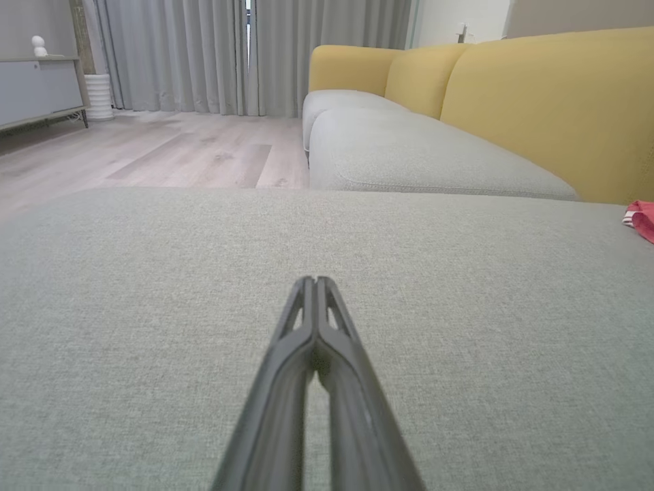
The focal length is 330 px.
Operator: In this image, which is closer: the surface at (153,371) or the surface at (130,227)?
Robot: The surface at (153,371), I think.
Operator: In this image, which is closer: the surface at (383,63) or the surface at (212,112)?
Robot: The surface at (383,63), I think.
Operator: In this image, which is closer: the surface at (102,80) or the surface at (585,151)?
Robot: The surface at (585,151), I think.
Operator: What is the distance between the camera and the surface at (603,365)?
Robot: Somewhere near 8.4 inches.
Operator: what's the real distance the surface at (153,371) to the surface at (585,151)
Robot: Estimated: 37.3 inches.
